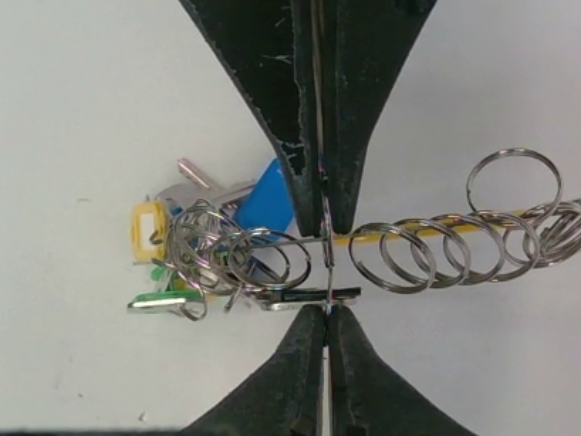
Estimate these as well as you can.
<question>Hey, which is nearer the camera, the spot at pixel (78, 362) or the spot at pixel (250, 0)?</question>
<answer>spot at pixel (250, 0)</answer>
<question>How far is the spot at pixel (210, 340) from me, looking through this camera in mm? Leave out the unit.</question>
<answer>274</answer>
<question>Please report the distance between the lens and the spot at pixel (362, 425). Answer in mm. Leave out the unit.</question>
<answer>78</answer>
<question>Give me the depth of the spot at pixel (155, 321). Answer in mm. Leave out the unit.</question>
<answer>267</answer>
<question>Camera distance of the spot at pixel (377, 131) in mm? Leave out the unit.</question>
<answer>306</answer>
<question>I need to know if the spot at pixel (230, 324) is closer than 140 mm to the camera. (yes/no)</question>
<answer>no</answer>
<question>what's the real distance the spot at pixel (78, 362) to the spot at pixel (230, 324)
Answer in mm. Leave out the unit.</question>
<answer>65</answer>
